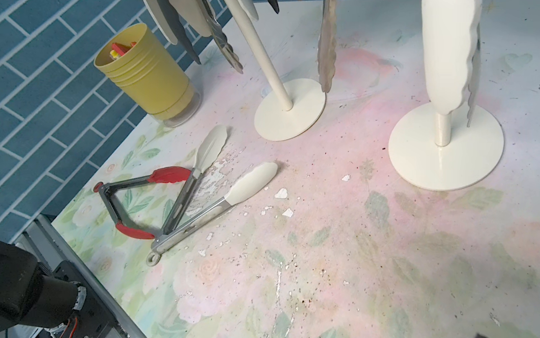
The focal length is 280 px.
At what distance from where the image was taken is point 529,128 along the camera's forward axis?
296 millimetres

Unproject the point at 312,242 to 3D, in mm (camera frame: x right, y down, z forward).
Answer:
(58, 90, 360)

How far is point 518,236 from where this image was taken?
0.812 ft

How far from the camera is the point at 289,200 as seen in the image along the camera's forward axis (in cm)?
41.5

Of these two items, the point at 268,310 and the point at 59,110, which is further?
the point at 59,110

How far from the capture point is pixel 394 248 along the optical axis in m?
0.30

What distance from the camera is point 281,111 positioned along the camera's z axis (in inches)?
20.73

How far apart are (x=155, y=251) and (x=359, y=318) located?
334 mm

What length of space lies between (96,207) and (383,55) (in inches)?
24.62

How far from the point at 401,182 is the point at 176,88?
47.9 centimetres

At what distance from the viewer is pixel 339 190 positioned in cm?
38.2

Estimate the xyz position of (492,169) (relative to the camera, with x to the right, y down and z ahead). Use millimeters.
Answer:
(262, 0, 291)

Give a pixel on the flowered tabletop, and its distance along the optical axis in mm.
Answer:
(395, 276), 288 mm

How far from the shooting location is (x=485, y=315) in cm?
22.9

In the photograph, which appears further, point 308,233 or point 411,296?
point 308,233

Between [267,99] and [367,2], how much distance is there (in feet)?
0.96

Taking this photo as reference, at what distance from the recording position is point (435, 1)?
190 millimetres

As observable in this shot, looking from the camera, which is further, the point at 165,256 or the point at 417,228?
the point at 165,256
